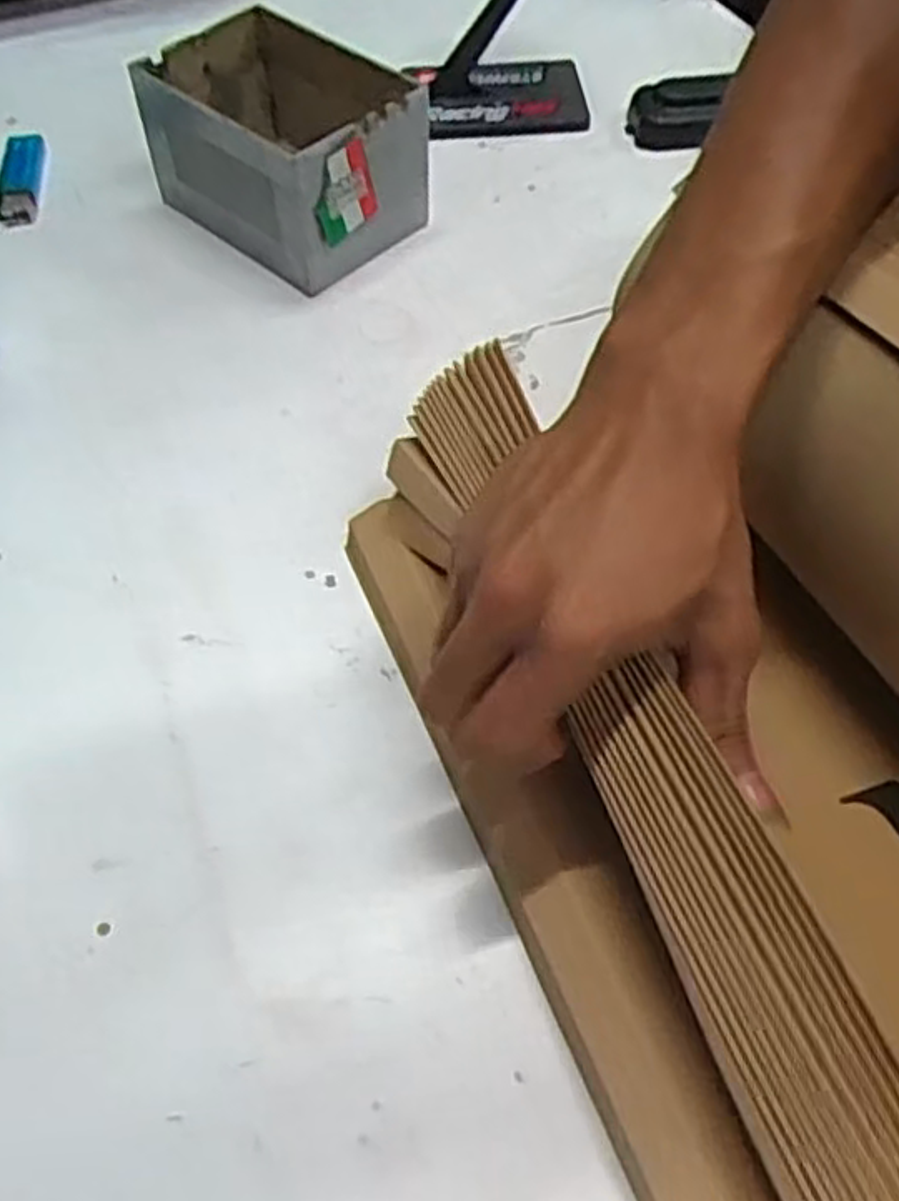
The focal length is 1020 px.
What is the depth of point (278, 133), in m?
0.555
